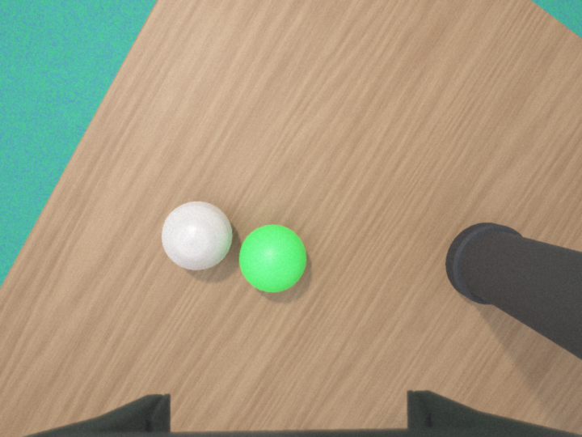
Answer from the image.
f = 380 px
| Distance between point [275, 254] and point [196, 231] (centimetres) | 7 |
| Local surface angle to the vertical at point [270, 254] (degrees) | 69 |
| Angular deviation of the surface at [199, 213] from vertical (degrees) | 40 |
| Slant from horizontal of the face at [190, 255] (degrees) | 23 |
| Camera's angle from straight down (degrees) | 9 |
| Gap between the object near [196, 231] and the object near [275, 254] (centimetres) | 1 |
